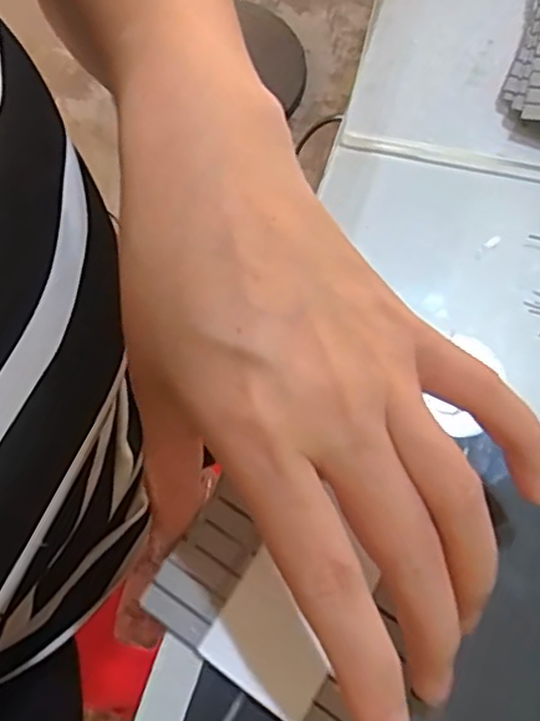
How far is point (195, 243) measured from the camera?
183mm

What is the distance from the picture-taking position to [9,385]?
209mm

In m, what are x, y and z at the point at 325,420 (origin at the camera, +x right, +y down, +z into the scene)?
(0.014, 0.013, 0.177)

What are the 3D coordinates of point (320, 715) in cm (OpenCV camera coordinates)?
(1.4, 9.8, 20.9)

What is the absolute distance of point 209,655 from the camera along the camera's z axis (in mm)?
215

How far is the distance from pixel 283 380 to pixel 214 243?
4.1cm

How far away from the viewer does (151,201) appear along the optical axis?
186 mm

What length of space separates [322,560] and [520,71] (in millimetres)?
216

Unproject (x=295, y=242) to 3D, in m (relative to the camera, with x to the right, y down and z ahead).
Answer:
(0.007, -0.034, 0.191)

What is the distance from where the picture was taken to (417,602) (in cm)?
18.4

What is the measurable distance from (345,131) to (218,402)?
0.499 feet

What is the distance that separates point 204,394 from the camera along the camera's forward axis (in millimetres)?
178

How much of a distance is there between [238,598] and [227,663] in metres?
0.018

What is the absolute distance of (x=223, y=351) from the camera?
17.6 centimetres

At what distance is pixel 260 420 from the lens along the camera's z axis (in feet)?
0.565

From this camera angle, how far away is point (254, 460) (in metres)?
0.174
